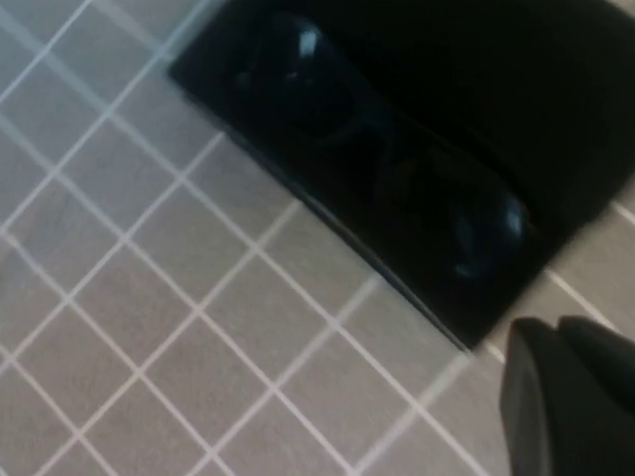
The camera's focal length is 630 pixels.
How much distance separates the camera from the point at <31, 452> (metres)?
0.283

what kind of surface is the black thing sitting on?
It's on a brownish-grey tiled surface with lighter grid lines.

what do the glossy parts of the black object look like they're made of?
They look like shiny dark plastic.

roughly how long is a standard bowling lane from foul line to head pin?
It's 60 feet, or about 18.3 meters.

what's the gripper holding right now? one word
Nothing

